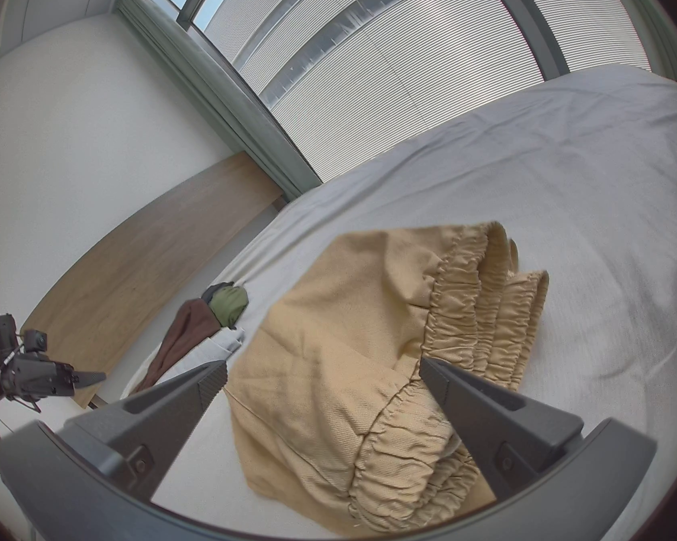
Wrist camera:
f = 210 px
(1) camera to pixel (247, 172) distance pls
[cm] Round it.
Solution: 111 cm
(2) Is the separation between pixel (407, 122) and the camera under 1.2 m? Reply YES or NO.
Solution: YES
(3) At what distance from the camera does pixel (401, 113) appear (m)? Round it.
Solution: 0.82 m
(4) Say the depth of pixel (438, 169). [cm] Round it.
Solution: 35 cm
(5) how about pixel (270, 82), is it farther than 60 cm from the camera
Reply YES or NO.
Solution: YES
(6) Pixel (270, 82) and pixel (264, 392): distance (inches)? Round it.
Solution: 56 in
